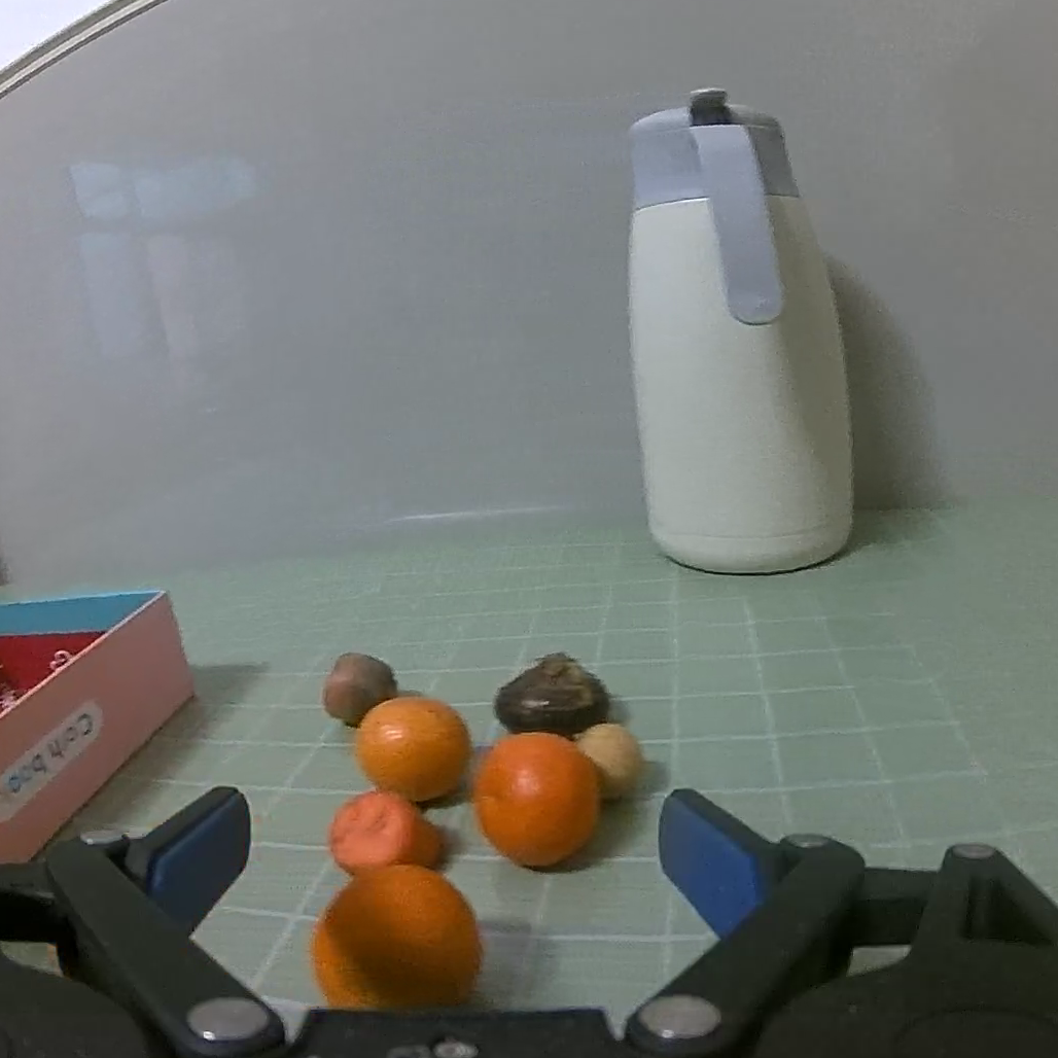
**How far away does the reddish-orange fruit near (x=535, y=780) sit from the point where this was shot in centimeters?**
Approx. 21.1 cm

**For a two-finger grasp, how wide is the reddish-orange fruit near (x=535, y=780) in centimeters?**
Approx. 3.7 cm

